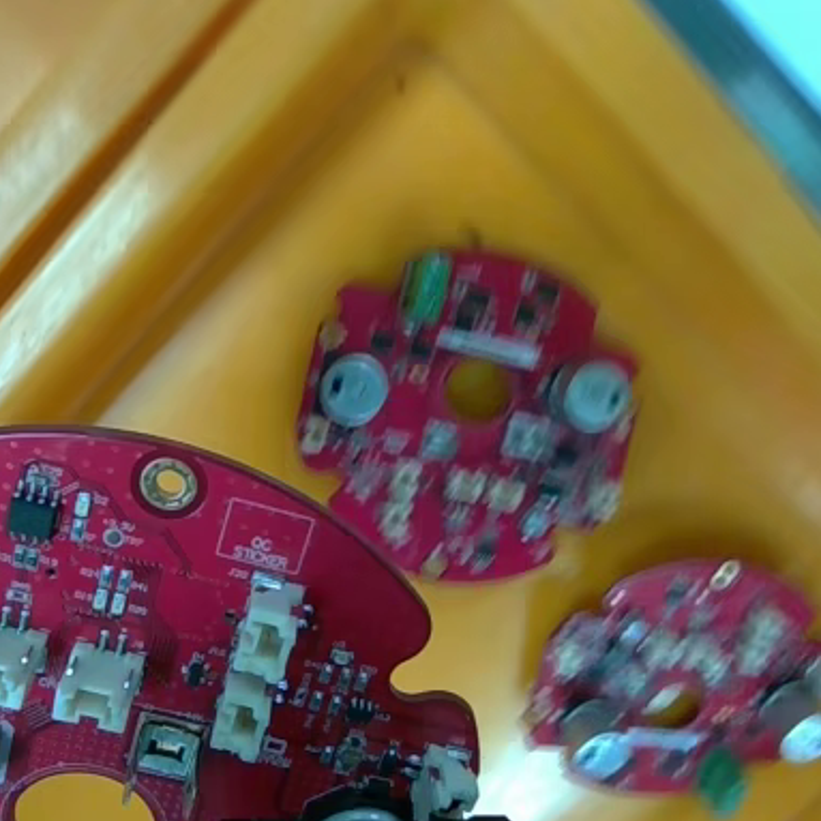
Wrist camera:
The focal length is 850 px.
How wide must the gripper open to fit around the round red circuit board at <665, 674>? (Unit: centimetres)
9.1 cm.
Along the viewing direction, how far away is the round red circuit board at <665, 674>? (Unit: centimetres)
25.3 cm.
